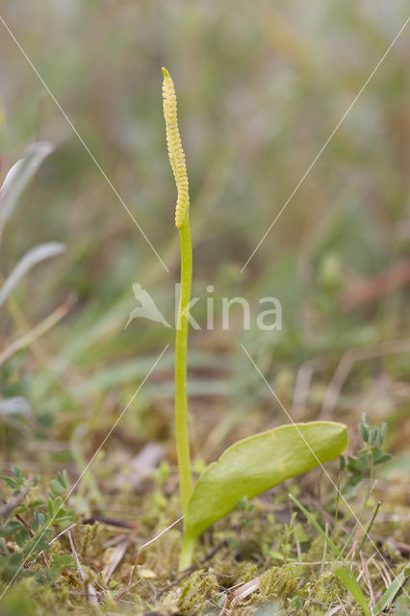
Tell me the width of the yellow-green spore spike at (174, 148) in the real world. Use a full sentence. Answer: The yellow-green spore spike at (174, 148) is approximately 0.003 metres in width.
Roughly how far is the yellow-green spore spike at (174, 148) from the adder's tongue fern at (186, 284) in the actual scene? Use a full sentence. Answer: As the crow flies, the yellow-green spore spike at (174, 148) to the adder's tongue fern at (186, 284) is 0.028 metres.
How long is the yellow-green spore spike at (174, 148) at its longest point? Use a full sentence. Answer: The overall length of the yellow-green spore spike at (174, 148) works out to 0.032 metres.
